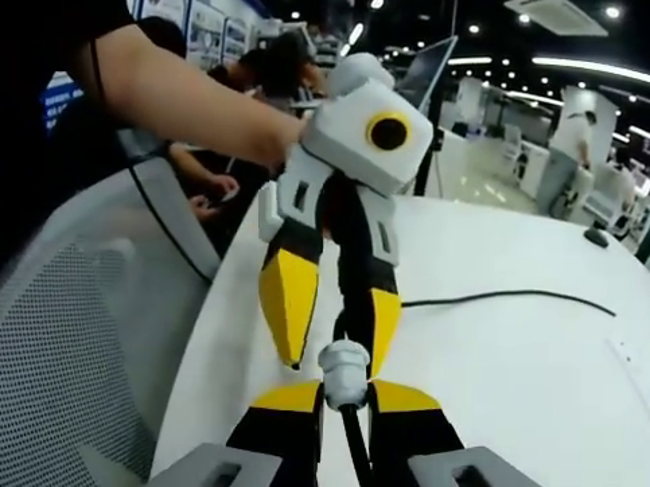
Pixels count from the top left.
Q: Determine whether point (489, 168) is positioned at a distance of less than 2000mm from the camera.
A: no
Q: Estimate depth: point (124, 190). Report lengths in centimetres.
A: roughly 25.2cm
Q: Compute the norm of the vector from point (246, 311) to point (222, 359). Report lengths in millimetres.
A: roughly 69mm
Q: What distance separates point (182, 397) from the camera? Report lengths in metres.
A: roughly 0.198m
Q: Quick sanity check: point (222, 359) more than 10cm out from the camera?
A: yes
